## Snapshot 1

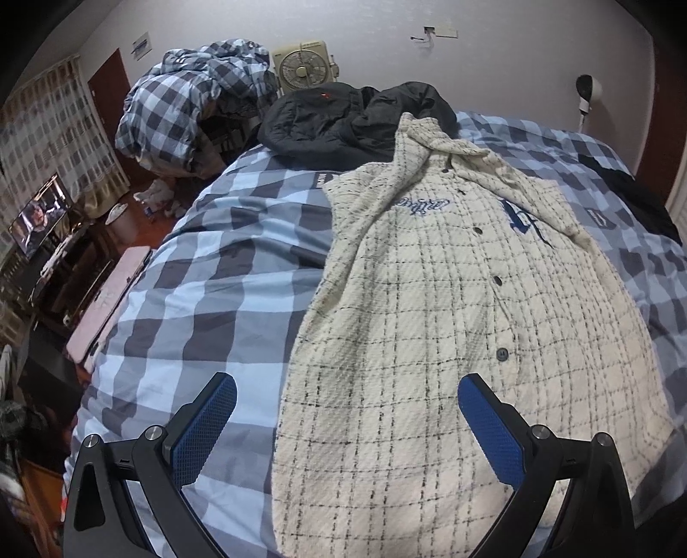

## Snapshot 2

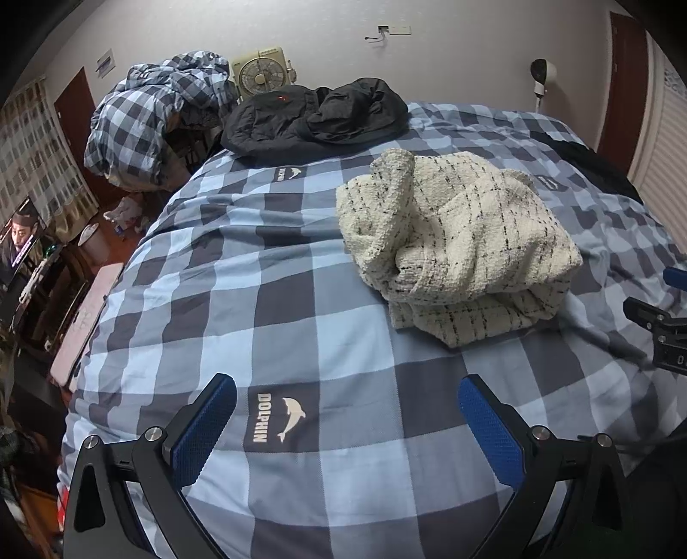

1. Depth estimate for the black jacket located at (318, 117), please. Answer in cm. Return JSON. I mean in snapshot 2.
{"answer_cm": 57.8}
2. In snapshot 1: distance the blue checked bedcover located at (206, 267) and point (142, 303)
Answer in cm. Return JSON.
{"answer_cm": 15.1}
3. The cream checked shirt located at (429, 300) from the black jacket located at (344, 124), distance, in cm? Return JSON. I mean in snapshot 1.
{"answer_cm": 50.4}
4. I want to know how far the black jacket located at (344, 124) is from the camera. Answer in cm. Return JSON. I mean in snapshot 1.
{"answer_cm": 54.7}
